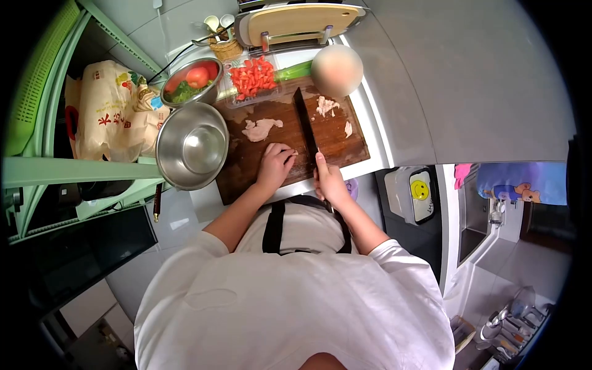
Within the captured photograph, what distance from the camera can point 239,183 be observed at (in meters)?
0.487

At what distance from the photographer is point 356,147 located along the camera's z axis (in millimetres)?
515

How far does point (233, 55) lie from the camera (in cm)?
46.9

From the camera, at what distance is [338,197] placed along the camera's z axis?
15.15 inches

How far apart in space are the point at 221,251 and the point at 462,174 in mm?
881

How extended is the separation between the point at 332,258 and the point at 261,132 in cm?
36.4

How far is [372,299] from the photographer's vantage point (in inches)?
6.92

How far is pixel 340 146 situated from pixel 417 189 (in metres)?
0.551

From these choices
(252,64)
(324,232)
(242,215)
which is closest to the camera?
(324,232)

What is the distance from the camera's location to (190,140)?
1.560ft

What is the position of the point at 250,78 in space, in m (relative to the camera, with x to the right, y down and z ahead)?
(-0.116, -0.292, 0.461)

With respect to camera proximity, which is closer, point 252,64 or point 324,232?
point 324,232

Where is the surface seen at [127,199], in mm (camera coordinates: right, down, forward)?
(-825, 80, 673)

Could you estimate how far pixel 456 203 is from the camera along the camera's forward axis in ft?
1.893

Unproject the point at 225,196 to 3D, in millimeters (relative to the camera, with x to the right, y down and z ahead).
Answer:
(-180, 35, 485)

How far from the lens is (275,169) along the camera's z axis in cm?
43.8

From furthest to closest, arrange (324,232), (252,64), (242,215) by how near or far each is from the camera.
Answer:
1. (252,64)
2. (242,215)
3. (324,232)

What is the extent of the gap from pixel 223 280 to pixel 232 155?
36.1 cm

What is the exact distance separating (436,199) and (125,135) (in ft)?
3.742

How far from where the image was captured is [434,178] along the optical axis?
0.653 meters

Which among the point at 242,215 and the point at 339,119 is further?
the point at 339,119

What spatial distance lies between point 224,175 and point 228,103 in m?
0.201
